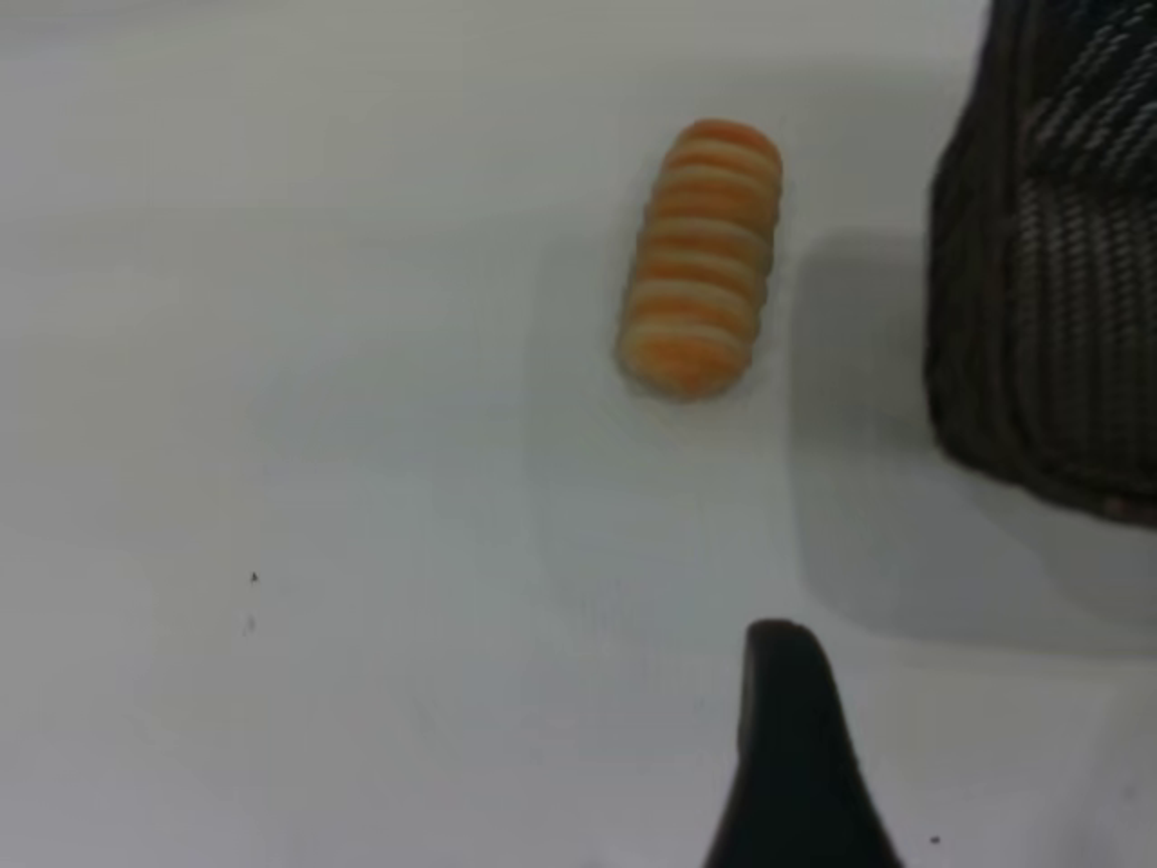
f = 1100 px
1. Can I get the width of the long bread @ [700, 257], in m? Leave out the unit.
0.065
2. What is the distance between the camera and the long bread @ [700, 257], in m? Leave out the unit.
0.513
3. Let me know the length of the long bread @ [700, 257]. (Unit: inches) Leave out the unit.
5.7
